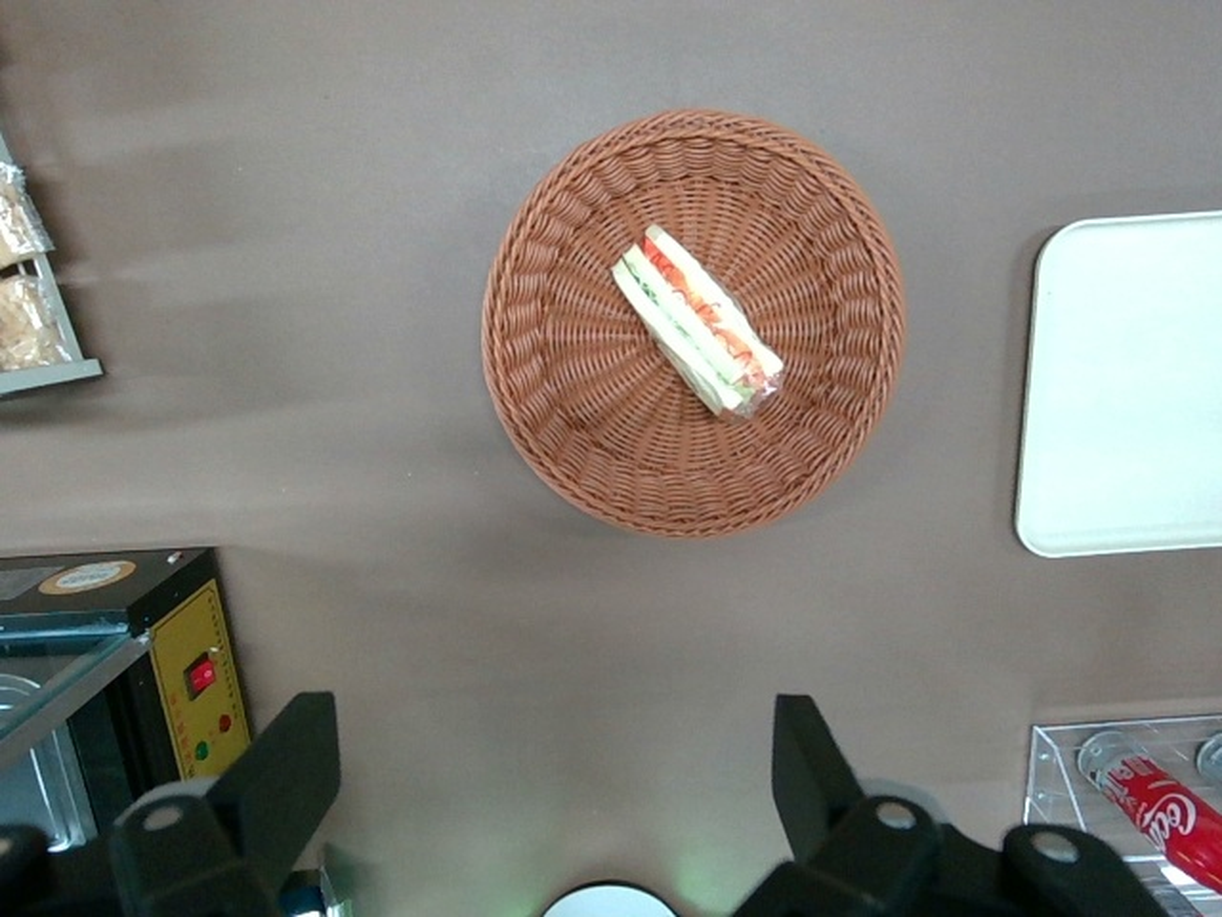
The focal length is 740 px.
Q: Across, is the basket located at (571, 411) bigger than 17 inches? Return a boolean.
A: false
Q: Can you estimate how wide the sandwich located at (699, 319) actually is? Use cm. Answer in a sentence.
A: To fit around the sandwich located at (699, 319), the fingers should spread 5.5 centimetres.
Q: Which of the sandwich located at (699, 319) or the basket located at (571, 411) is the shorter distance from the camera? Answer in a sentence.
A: From the camera's viewpoint, the closer of the sandwich located at (699, 319) and the basket located at (571, 411) is the sandwich.
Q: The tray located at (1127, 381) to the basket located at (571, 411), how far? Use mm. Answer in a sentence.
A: Measured point to point, the tray located at (1127, 381) and the basket located at (571, 411) are 437 millimetres apart.
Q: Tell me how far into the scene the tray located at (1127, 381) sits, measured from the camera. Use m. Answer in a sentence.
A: The tray located at (1127, 381) sits 0.579 metres from the camera.
